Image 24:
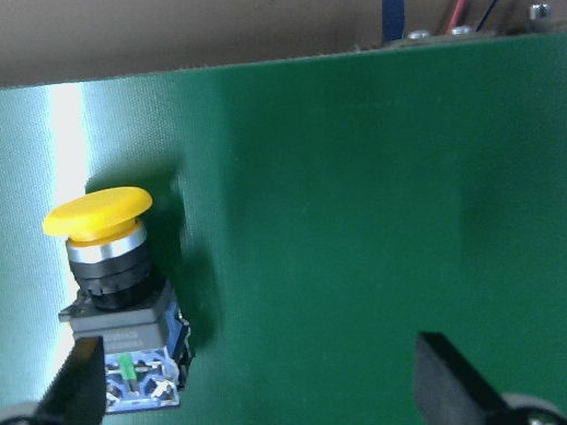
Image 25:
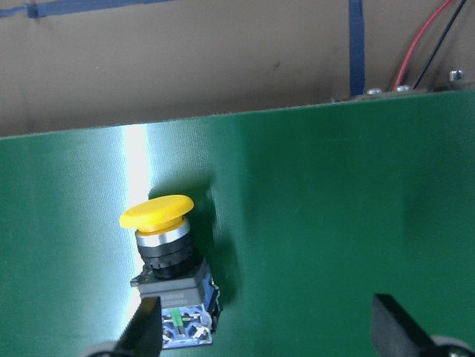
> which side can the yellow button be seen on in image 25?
Left.
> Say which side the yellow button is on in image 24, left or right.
Left.
